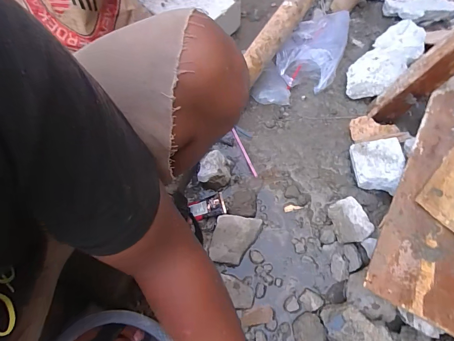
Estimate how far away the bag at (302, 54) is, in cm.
81.5
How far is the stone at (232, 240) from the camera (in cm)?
62.9
